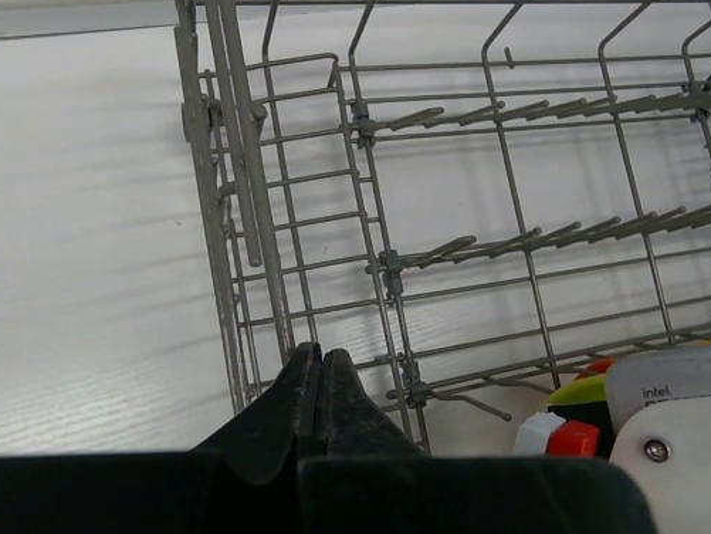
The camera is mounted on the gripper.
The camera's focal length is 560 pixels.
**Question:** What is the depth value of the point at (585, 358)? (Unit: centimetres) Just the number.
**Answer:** 42.9

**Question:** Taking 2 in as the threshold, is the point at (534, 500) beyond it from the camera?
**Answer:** nope

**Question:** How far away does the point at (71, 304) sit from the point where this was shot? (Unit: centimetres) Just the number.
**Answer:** 35.5

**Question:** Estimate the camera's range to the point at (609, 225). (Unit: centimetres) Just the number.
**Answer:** 43.8

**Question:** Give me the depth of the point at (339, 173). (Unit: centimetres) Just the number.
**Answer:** 38.8

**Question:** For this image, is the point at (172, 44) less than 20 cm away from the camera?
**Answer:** nope

